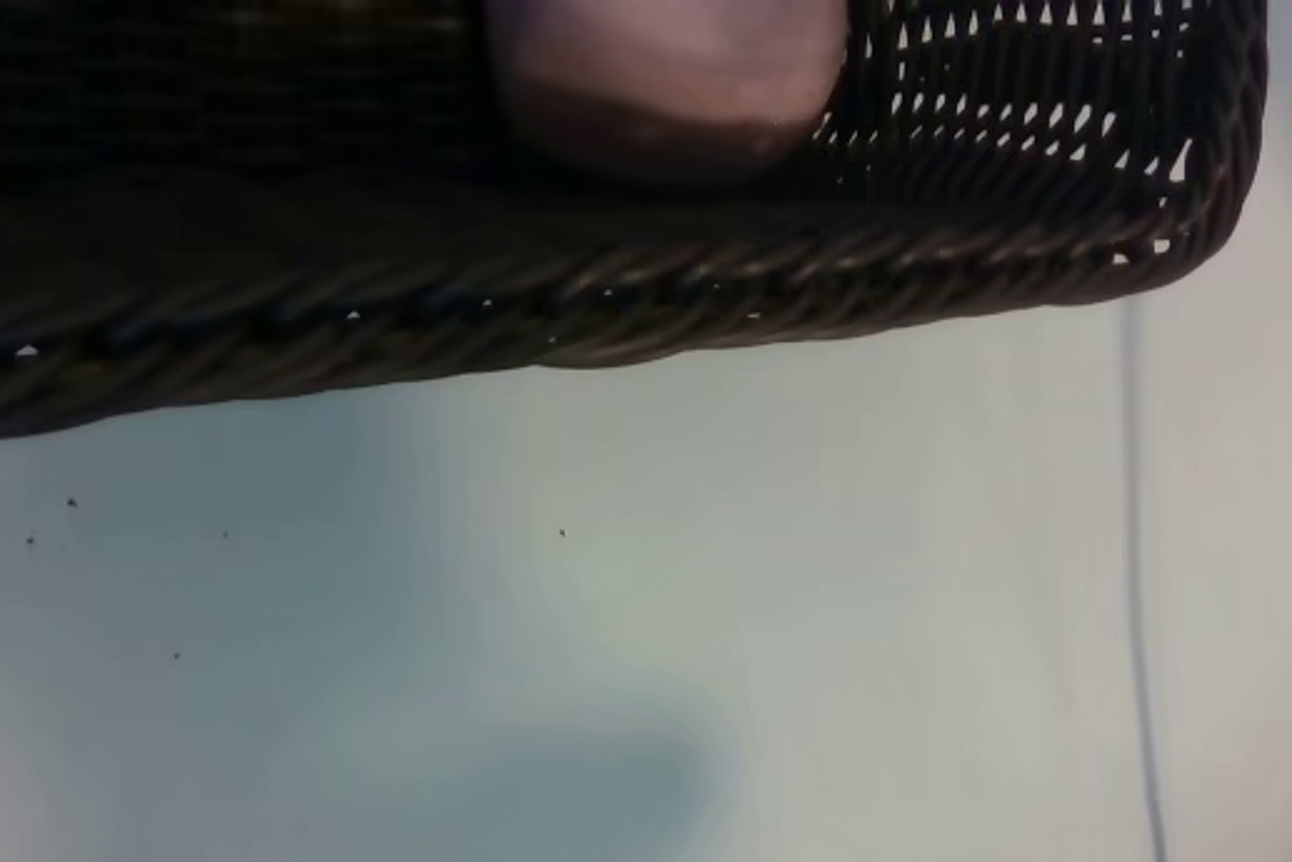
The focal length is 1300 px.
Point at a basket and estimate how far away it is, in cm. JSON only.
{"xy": [406, 298], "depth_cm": 19.0}
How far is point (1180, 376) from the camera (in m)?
0.420
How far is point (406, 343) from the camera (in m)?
0.192
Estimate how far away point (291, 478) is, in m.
0.287
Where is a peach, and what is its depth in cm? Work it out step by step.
Pixel: (660, 88)
Opposite edges: (498, 92), (830, 92)
Size in pixels = 830 - 498 = 332 px
Physical size ≈ 7.8 cm
Depth = focal length × physical size / size in pixels = 1300 × 7.8 / 332 = 30.5 cm
